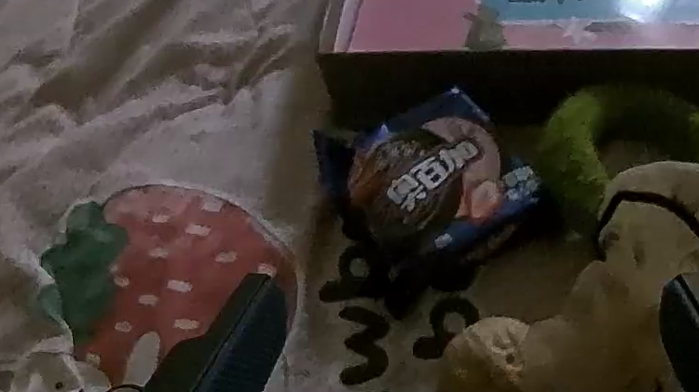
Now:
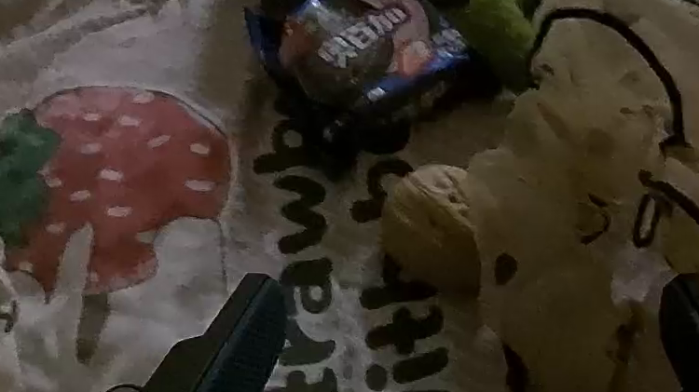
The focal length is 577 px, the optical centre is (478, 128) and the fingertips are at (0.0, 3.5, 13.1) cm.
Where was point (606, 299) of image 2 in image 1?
out of view
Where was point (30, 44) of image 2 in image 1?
[99, 128]
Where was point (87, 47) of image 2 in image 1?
[156, 139]
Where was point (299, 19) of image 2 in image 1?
[369, 152]
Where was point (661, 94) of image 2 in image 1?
out of view
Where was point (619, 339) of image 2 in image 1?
out of view
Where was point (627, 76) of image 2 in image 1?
[691, 254]
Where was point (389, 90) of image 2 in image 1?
[456, 237]
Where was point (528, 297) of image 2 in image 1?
out of view
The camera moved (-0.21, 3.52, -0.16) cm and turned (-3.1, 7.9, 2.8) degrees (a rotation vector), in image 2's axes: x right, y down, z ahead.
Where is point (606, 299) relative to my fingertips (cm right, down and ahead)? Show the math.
In image 1: out of view, so can't triangulate
Estimated depth ≈ 12.0 cm
Right of the camera ≈ 2.8 cm
Down from the camera ≈ 3.7 cm
From the fingertips = (right, down, depth) − fingertips = (2.8, 3.7, 12.0) − (0.0, 3.5, 13.1) = (2.8, 0.2, -1.1) cm
If I closed now, would that point be between the fingertips? maybe
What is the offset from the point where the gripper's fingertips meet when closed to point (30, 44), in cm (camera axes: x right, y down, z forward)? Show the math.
In image 1: (99, 128)
Lens distortion: too large to triangulate
Estimated depth ≈ 19.7 cm
Right of the camera ≈ -19.9 cm
Down from the camera ≈ -3.7 cm
From the fingertips = (right, down, depth) − fingertips = (-19.9, -3.7, 19.7) − (0.0, 3.5, 13.1) = (-19.9, -7.2, 6.6) cm
If I closed now, would that point be between the fingertips? no
